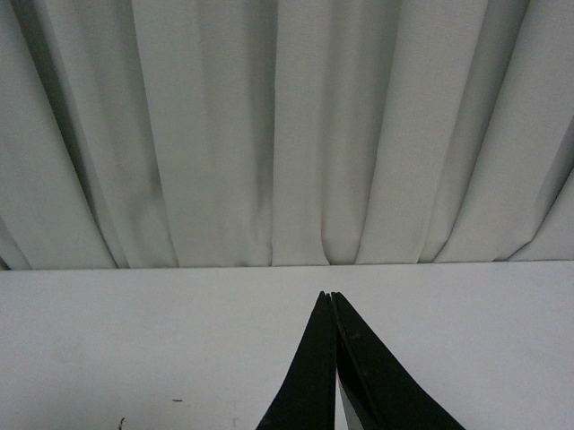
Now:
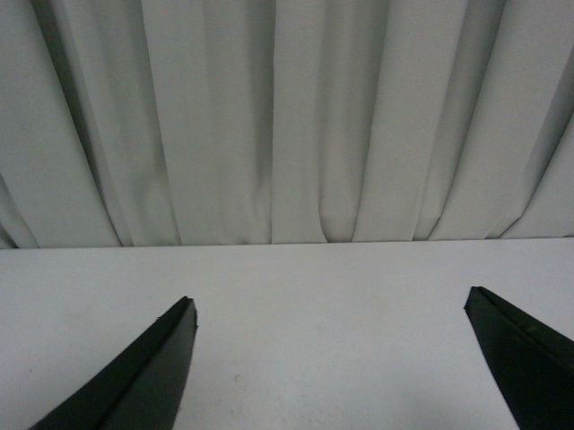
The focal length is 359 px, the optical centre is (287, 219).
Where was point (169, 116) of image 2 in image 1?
[165, 140]
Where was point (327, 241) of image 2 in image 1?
[330, 263]
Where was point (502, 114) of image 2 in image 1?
[516, 138]
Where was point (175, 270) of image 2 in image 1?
[171, 295]
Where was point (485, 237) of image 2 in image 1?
[493, 260]
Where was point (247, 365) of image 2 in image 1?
[246, 406]
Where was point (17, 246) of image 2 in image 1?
[9, 268]
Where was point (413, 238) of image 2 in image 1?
[419, 261]
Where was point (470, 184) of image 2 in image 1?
[480, 208]
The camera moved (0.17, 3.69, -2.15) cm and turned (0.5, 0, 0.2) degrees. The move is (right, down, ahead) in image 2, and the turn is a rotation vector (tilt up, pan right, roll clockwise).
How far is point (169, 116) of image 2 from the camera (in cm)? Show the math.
Same point in image 1: (165, 140)
Lens distortion: small
Without the rotation = (165, 140) rotated by (-0.5, 0, -0.2) degrees = (165, 144)
Disparity in y = 144 − 116 = 28 px
Pixels from centre = 144 − 219 = -75 px
Depth = (focal length × move down − pixels from centre × move ahead) / disparity = (359 × 3.69 − (-75) × (-2.15)) / 28 = (1324.71 − 161.25) / 28 = 1163.46 / 28 = 41.6 cm
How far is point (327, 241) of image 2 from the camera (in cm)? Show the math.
Same point in image 1: (330, 263)
Lens distortion: small
Without the rotation = (330, 263) rotated by (-0.5, 0, -0.2) degrees = (330, 266)
Disparity in y = 266 − 241 = 25 px
Pixels from centre = 266 − 219 = 47 px
Depth = (focal length × move down − pixels from centre × move ahead) / disparity = (359 × 3.69 − 47 × (-2.15)) / 25 = (1324.71 − (-101.05)) / 25 = 1425.76 / 25 = 57.0 cm
